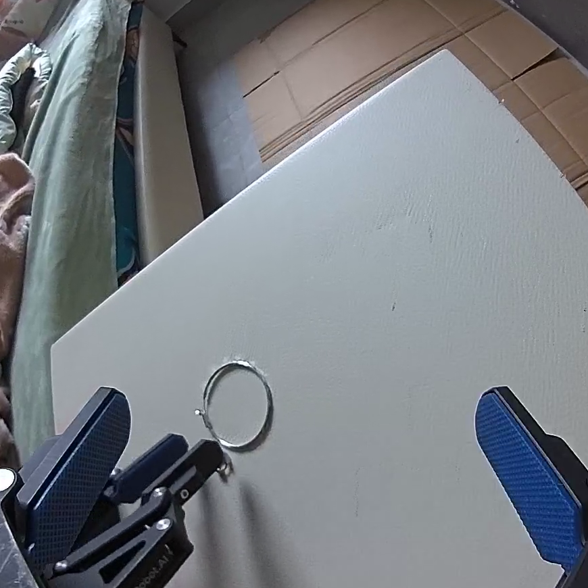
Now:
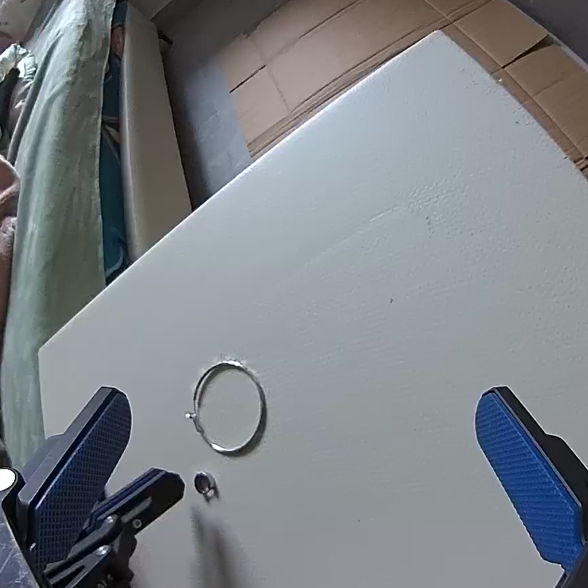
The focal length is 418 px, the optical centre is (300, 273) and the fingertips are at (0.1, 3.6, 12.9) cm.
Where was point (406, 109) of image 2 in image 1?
[414, 125]
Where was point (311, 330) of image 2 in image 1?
[318, 334]
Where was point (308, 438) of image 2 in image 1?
[313, 436]
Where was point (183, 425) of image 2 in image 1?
[194, 420]
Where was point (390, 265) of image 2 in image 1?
[393, 274]
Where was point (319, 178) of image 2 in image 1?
[330, 189]
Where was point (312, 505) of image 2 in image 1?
[317, 499]
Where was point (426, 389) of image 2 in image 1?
[426, 392]
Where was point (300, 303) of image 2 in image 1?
[307, 307]
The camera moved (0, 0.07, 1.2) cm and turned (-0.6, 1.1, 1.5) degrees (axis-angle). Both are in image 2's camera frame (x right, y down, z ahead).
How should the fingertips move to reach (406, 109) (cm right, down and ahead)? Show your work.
Same point in image 1: (414, 125)
Lens distortion: too large to triangulate
Depth ≈ 20.5 cm
Right of the camera ≈ 5.7 cm
Down from the camera ≈ -8.7 cm
From the fingertips = (right, down, depth) − fingertips = (5.7, -8.7, 20.5) − (0.1, 3.6, 12.9) = (5.6, -12.3, 7.6) cm
Between the fingers? no
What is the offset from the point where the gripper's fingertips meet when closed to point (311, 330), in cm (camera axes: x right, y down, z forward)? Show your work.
Same point in image 1: (318, 334)
Lens distortion: small
With the camera's turn undone = (318, 334) rotated by (0.6, -1.1, -1.5) degrees = (311, 329)
Parallax in y = 329 − 330 = -1 px, too small to triangulate
Depth ≈ 20.3 cm
Right of the camera = (x − centre x) × depth ÷ focal length = (311 − 300) × 20.3 ÷ 418 = 0.5 cm
Down from the camera = (y − centre y) × depth ÷ focal length = (330 − 273) × 20.3 ÷ 418 = 2.8 cm
From the fingertips = (right, down, depth) − fingertips = (0.5, 2.8, 20.3) − (0.1, 3.6, 12.9) = (0.4, -0.8, 7.4) cm
Between the fingers? no
